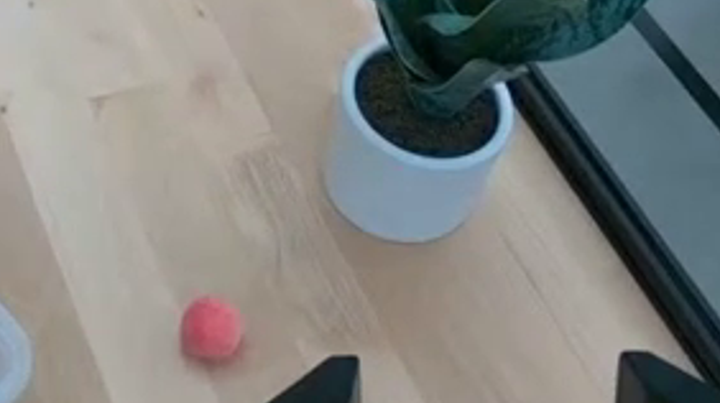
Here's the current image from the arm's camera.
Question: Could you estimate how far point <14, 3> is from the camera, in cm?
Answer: 52.4 centimeters

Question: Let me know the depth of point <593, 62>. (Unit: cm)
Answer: 188.1 centimeters

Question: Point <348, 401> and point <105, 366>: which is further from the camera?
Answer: point <105, 366>

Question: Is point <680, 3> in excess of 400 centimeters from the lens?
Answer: no

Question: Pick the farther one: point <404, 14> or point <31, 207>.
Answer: point <31, 207>

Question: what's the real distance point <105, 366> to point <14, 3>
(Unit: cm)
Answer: 25.1 centimeters

